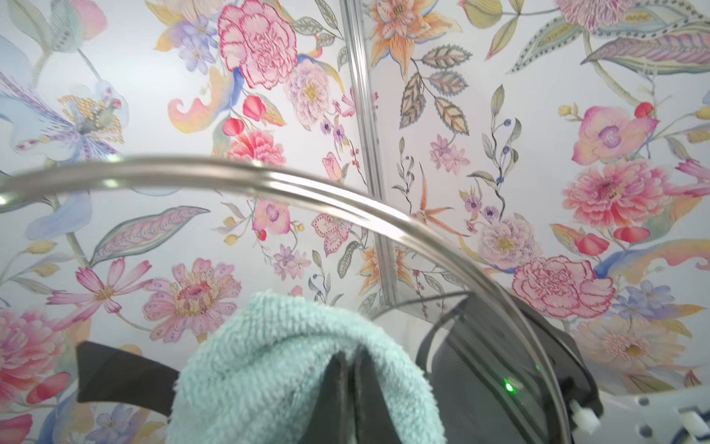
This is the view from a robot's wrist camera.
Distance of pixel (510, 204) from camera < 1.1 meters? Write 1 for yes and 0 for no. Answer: 1
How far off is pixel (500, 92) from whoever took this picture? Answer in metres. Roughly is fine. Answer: 0.48 meters
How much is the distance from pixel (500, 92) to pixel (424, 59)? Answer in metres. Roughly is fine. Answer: 0.18 meters
